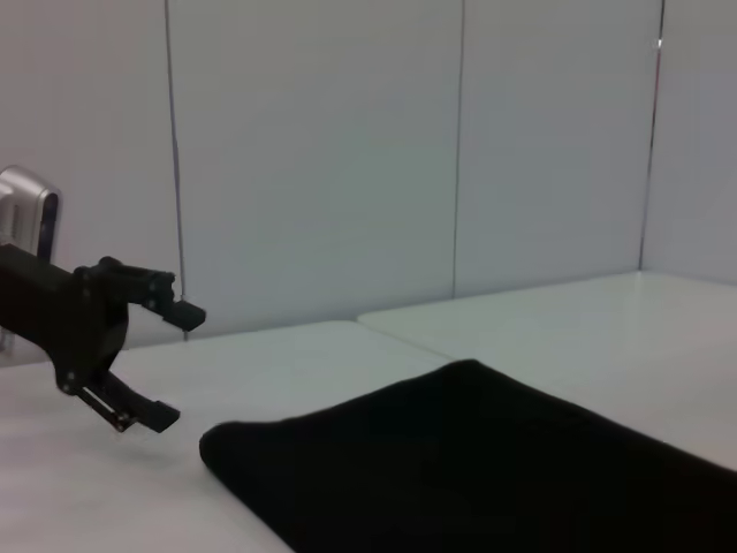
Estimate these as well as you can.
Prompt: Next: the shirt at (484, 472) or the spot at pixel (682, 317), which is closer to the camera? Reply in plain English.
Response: That's the shirt at (484, 472).

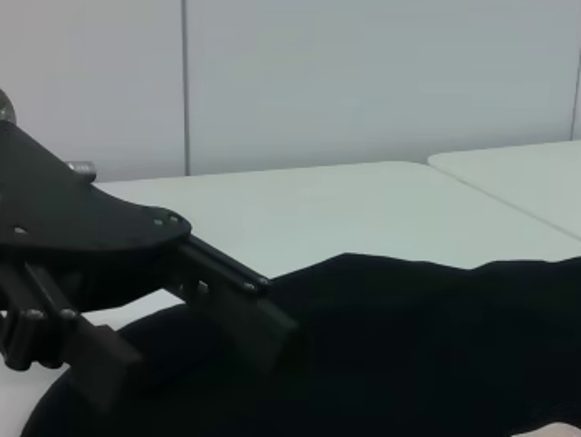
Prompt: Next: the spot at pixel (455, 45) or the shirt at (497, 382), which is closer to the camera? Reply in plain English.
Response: That's the shirt at (497, 382).

